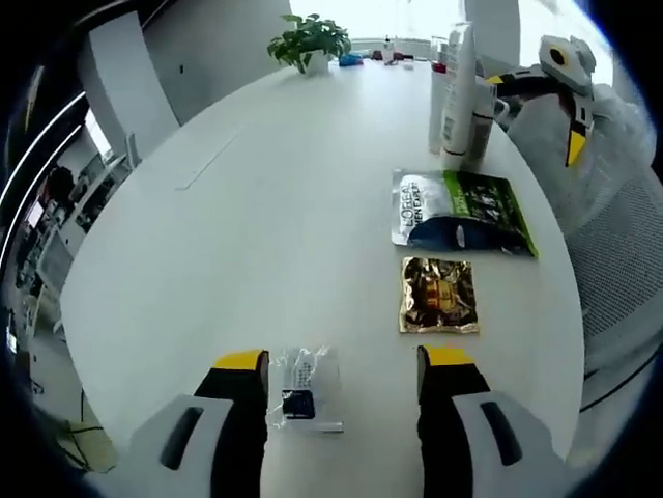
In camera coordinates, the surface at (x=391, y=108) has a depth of 38.0cm.
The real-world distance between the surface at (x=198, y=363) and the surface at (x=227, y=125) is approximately 59.8cm.
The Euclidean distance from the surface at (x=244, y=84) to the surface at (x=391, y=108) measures 269.1cm.
